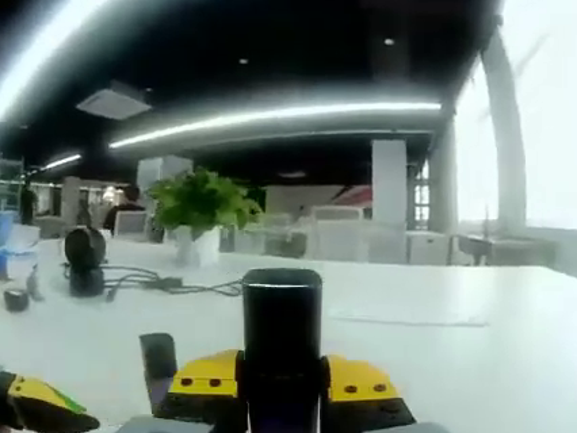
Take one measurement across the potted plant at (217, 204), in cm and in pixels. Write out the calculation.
Actual size ≈ 25.8 cm
Endpoints: (170, 229), (245, 191)
Apparent size = √((245 - 170)² + (229 - 191)²) = 84 px
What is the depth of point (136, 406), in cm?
17.9
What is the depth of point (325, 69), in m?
2.869
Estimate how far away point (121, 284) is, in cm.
54.0
